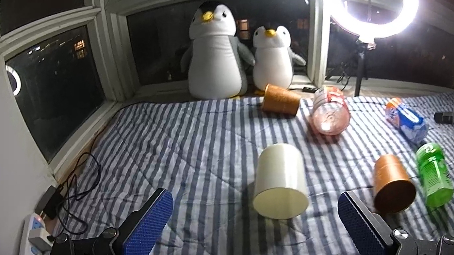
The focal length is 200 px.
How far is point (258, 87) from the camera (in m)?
0.59
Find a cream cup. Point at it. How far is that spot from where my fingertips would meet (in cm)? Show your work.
Where the fingertips would meet: at (255, 183), depth ~ 13.1 cm
Cream cup: at (281, 181), depth ~ 24.1 cm
Forward = object depth - fingertip depth = 24.1 - 13.1 = 11.0 cm
Right of the fingertips ~ 3.2 cm
Down from the fingertips ~ 2.8 cm
Distance = sqrt(forward**2 + right**2 + down**2) = sqrt(11.0**2 + 3.2**2 + 2.8**2) = 11.8 cm
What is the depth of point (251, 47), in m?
0.57
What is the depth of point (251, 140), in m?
0.42
